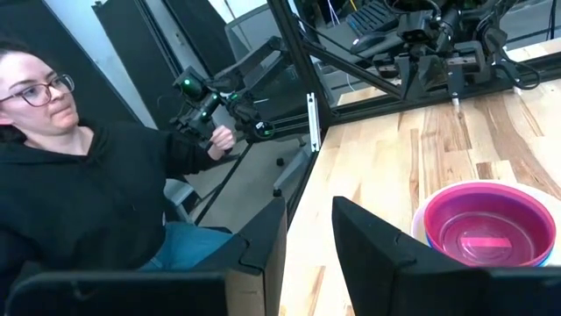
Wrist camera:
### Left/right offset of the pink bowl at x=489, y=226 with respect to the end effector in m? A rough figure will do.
0.24 right

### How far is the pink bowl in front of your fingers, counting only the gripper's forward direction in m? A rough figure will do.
0.20

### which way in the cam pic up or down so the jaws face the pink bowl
down

